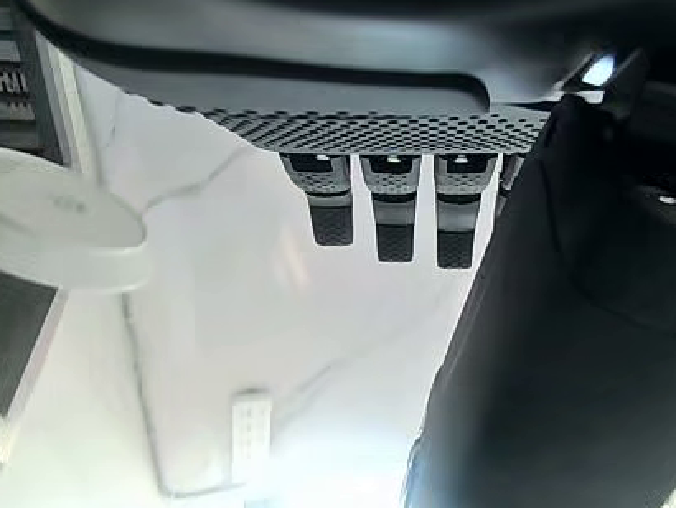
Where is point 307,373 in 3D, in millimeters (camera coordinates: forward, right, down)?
(928, -50, 215)

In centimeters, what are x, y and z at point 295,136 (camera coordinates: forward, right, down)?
(11.0, -0.8, -2.5)

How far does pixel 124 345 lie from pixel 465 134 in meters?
0.79

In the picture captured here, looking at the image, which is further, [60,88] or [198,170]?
[198,170]

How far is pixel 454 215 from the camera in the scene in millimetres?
179

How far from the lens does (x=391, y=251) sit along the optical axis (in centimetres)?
20.6

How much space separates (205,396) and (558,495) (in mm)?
892

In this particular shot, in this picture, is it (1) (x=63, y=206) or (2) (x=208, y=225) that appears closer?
(1) (x=63, y=206)

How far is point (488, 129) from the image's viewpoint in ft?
0.31

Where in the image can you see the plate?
(45, 216)

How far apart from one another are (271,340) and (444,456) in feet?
2.70

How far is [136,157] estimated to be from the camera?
26.77 inches

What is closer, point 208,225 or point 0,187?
point 0,187

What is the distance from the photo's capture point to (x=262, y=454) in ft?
3.20

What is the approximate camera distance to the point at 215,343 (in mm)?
845

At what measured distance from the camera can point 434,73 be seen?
0.06m

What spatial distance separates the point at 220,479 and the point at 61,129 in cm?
72.2

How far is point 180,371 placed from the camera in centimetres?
85.3
